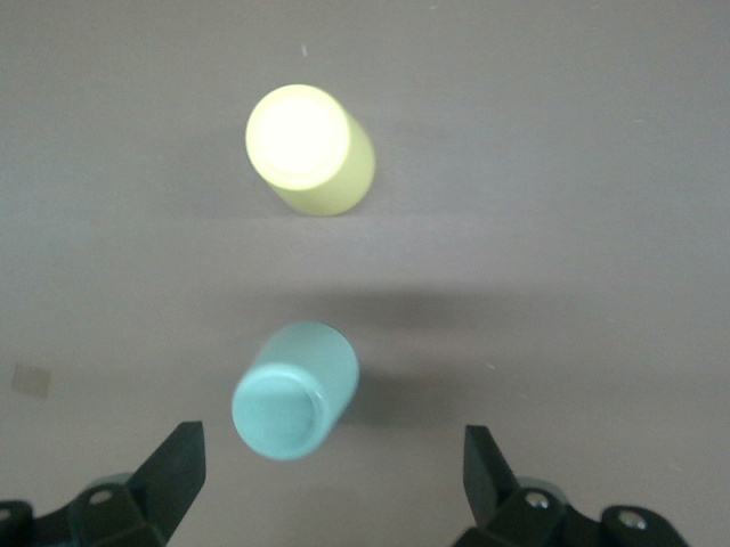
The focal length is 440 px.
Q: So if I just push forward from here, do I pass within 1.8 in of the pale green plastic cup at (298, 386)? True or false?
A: true
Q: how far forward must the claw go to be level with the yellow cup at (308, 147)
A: Looking down the gripper's axis, the fingertips are behind the yellow cup at (308, 147) by 8.4 cm.
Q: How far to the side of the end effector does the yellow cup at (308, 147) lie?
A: Compared with the fingertips, the yellow cup at (308, 147) sits off to the side by 2.0 cm left.
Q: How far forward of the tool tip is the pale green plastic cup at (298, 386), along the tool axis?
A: Along where the gripper points, the separation between its tips and the pale green plastic cup at (298, 386) is 8.1 cm.
